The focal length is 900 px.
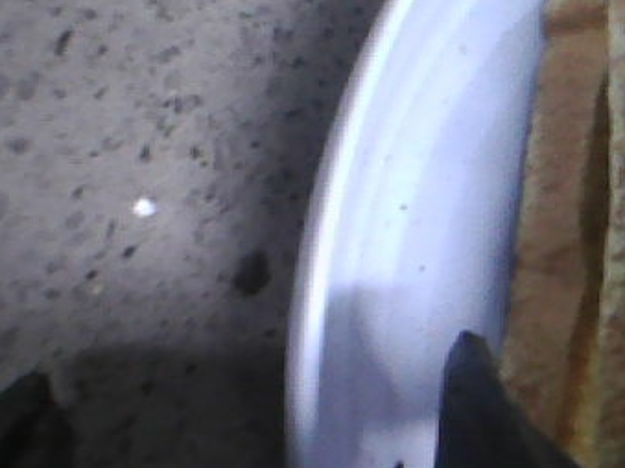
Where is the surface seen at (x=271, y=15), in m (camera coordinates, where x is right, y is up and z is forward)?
(-0.007, 0.037, 0.153)

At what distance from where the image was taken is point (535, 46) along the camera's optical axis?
0.546 ft

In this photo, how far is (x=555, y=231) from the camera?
0.505ft

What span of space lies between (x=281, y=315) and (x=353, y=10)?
56 mm

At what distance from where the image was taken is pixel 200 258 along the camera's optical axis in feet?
0.477

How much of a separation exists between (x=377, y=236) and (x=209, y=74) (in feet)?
0.125

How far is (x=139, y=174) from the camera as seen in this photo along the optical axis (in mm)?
141

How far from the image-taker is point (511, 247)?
16.3 cm

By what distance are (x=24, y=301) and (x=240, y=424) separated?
1.60 inches

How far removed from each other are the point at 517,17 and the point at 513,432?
0.089 m

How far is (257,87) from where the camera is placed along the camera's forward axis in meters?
0.151

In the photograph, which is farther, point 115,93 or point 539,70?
point 539,70

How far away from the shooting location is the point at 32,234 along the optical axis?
0.132 metres

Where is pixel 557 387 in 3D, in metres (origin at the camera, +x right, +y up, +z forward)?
(0.039, -0.025, 0.148)

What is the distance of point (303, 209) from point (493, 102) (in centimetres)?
3.9

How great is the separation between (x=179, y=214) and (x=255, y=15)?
1.43 inches

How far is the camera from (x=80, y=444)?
0.134 metres

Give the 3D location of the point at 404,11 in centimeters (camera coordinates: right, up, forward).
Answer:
(1.3, 3.1, 12.7)

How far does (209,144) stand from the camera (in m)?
0.147

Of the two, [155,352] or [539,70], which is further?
[539,70]
